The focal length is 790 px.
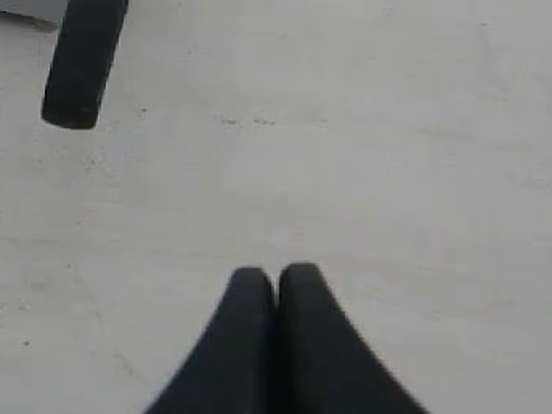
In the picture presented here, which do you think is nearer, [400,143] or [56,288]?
[56,288]

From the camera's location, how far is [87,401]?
257 mm

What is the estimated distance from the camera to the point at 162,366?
0.885 ft

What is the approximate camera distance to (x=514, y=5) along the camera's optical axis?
456 millimetres

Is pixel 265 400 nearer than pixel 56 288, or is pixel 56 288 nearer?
pixel 265 400

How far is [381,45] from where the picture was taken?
0.40 meters

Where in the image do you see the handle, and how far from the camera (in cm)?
(97,24), 26.1 cm

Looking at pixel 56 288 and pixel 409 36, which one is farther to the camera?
pixel 409 36

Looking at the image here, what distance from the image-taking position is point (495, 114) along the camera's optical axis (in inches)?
15.34

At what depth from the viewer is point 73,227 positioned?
291mm

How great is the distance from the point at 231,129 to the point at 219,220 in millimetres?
49

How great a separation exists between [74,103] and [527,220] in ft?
0.68

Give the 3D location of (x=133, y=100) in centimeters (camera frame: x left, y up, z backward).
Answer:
(6.1, 4.5, -33.5)

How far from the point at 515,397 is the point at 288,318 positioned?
0.22 meters

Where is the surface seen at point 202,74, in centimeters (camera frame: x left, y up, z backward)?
(3.3, 6.0, -35.5)

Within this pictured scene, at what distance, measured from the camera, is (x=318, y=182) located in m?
0.33

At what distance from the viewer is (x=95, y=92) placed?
0.816ft

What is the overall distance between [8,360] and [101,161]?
8.6cm
